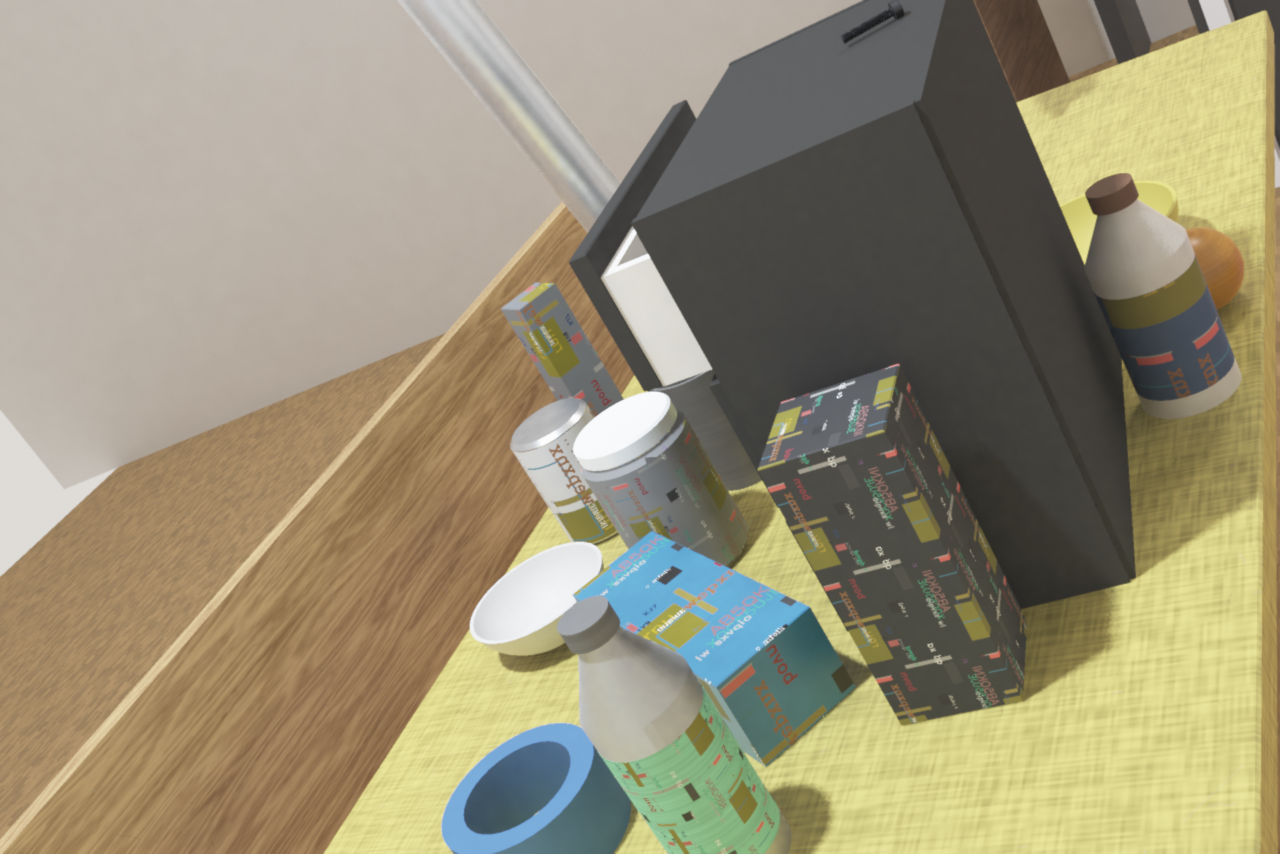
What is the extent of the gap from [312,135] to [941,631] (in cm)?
434.5

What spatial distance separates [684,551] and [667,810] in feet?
0.853

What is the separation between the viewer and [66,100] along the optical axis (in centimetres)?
494.0

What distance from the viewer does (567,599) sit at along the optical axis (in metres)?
1.131

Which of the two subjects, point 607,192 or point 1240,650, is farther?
point 607,192

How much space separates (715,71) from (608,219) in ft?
11.785

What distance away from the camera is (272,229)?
501.3 cm

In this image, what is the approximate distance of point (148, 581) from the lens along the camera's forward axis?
4361 millimetres

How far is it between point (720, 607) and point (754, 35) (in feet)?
11.718

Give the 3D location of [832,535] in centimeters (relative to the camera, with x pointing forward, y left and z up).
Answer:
(74.6, -10.3, -5.8)

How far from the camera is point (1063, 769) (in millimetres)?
717

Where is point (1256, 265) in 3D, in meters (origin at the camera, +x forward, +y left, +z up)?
(1.041, -0.458, 0.120)

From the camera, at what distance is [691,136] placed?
0.870m

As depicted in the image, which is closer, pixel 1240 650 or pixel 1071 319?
pixel 1240 650

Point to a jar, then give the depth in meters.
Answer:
(659, 479), 1.011 meters

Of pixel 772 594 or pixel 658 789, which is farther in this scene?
pixel 772 594

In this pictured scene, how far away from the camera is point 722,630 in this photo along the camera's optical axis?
2.811ft

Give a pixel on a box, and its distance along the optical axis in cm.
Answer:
[897,547], 73.9 cm

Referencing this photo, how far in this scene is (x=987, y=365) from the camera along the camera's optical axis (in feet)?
2.497
